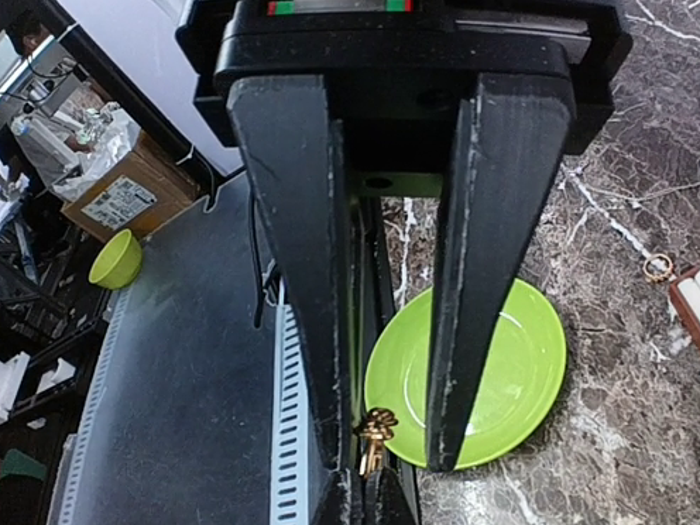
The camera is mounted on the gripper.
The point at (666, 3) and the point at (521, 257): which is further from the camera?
When the point at (666, 3) and the point at (521, 257) are compared by camera distance, the farther is the point at (666, 3).

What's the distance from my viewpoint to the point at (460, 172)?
The point at (460, 172) appears at a camera distance of 8.3 centimeters.

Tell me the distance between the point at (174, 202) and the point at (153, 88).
The point at (153, 88) lies at a distance from the point at (174, 202) of about 20.1 centimeters.

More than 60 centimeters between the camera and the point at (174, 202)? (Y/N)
Y

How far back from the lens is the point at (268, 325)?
The point at (268, 325) lies at roughly 49.1 centimeters from the camera.

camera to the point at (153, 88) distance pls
Relative to the camera, the point at (153, 88) sits at a depth of 67.2 centimeters.

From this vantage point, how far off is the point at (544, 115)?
The range from the camera to the point at (544, 115) is 7.8 centimeters.

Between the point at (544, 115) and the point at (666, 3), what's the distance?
From the point at (544, 115) to the point at (666, 3) it is 57.8 centimeters.

